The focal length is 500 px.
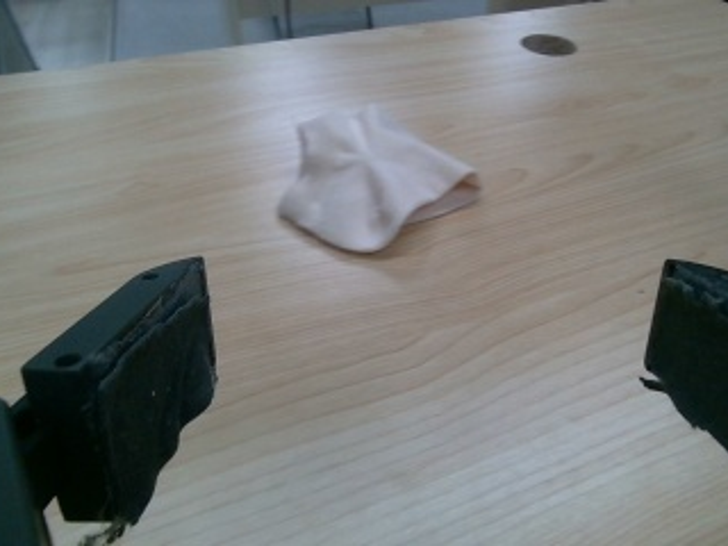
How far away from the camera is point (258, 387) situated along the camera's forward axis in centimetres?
19.3

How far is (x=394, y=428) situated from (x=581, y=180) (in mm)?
195

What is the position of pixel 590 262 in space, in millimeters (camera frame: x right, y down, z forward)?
(112, -5, 241)

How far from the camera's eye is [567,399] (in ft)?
0.618

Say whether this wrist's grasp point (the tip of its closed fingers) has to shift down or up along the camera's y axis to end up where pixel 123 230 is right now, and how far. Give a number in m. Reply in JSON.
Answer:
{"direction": "up", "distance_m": 0.029}

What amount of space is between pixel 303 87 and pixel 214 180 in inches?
4.96

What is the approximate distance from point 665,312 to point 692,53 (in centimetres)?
45.8

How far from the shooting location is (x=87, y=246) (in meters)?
0.250

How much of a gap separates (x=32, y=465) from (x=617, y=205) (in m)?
0.286

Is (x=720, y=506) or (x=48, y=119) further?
(x=48, y=119)

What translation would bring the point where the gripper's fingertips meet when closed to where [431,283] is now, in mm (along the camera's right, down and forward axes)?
(18, -3, 118)

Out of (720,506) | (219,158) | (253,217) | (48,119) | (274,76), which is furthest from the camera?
(274,76)

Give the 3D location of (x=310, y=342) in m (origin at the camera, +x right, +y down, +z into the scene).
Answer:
(-0.022, 0.029, 0.208)

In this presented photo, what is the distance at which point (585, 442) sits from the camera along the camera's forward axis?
176 millimetres

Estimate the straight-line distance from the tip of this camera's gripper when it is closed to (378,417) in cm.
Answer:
8.5

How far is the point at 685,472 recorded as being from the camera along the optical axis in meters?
0.167

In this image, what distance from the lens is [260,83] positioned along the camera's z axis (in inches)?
14.84

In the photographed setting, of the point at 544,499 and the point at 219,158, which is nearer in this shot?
the point at 544,499

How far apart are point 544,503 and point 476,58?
1.181 feet

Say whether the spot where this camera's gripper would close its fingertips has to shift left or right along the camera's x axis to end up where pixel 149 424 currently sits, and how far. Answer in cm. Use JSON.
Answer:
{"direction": "left", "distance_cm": 4.5}

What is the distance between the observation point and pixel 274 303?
0.732 ft

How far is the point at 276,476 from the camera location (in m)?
0.169

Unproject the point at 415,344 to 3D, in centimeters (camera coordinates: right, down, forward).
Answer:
(2.2, 3.0, 20.7)

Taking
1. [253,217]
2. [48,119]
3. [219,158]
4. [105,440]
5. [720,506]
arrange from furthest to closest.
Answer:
[48,119]
[219,158]
[253,217]
[720,506]
[105,440]

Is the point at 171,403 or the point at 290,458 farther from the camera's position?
the point at 290,458

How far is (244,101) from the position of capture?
1.167 feet

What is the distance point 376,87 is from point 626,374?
27.1 cm
